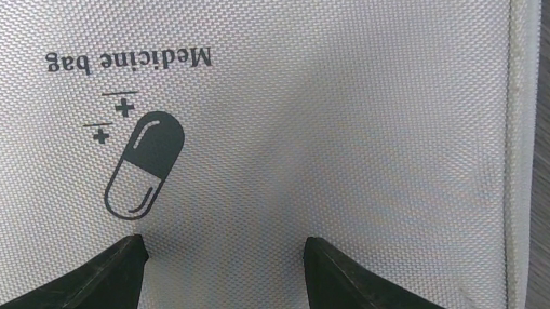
I need to know whether the pill logo near (153, 146) is less than 3 centimetres from the hand's fingertips. Format: JSON
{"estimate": false}

